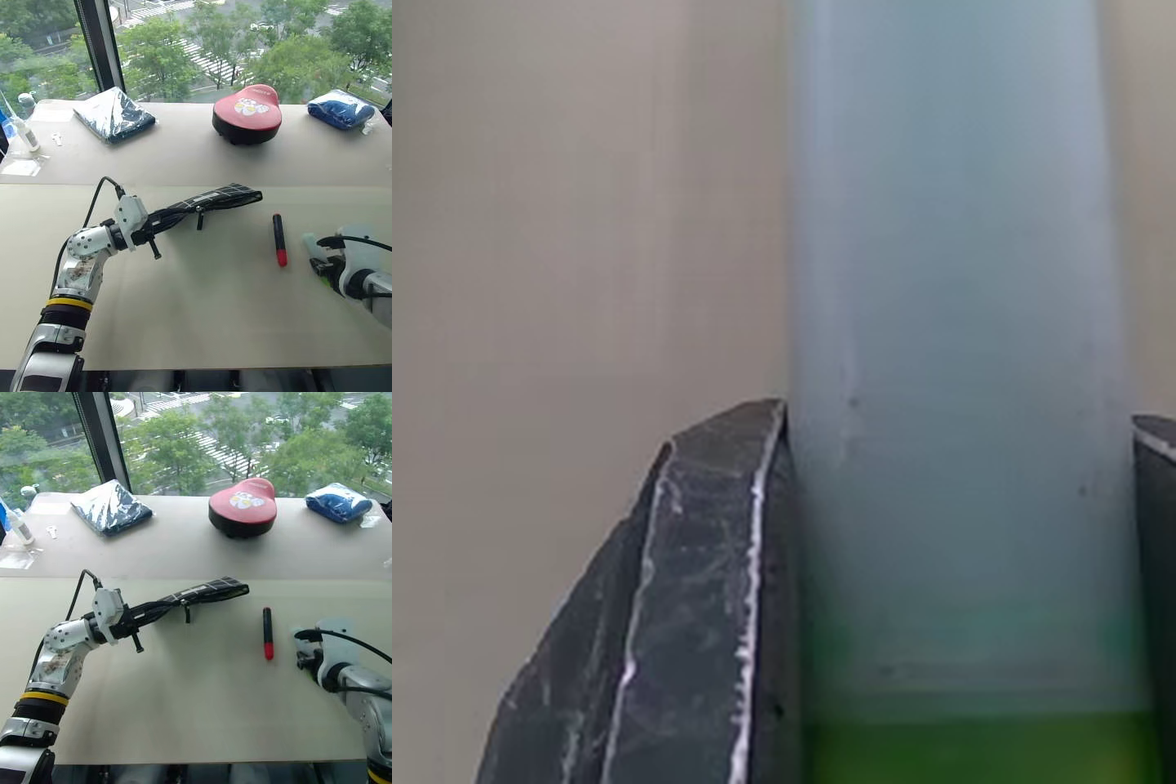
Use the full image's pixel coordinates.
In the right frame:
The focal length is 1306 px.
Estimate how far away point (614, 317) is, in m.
0.11
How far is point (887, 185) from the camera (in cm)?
9.0
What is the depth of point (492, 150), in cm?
10.9
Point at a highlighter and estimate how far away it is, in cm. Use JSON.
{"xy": [950, 242], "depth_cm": 8.9}
